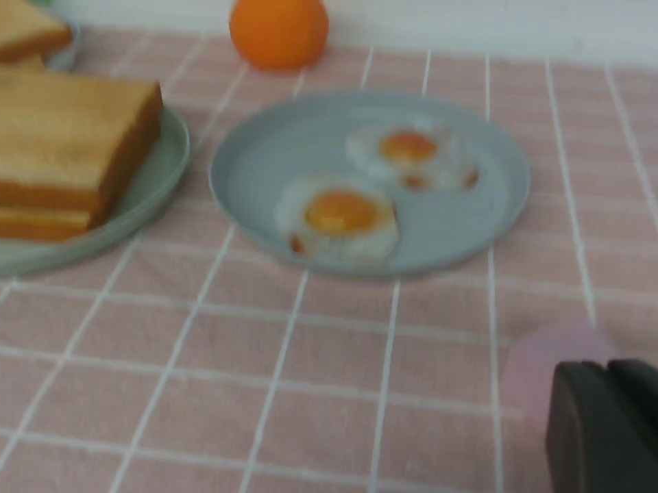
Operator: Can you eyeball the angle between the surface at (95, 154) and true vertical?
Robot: approx. 86°
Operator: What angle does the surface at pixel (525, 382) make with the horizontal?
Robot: approx. 78°
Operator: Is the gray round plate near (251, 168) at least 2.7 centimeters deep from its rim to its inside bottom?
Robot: no
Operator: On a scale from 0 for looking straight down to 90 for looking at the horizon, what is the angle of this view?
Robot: approx. 49°
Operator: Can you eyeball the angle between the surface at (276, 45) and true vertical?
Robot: approx. 3°
